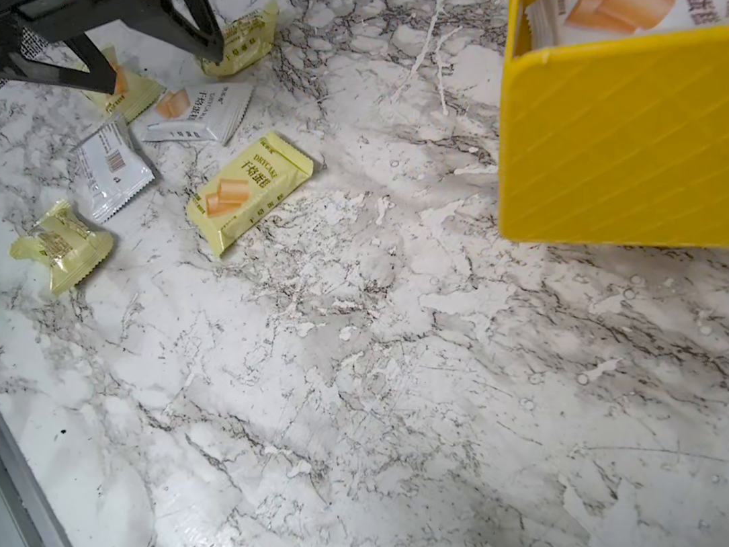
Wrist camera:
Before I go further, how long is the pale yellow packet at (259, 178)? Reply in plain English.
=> At full length, the pale yellow packet at (259, 178) measures close to 3.2 inches.
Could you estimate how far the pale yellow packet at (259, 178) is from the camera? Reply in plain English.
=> Seen from the camera, the pale yellow packet at (259, 178) lies at a depth of 12.0 inches.
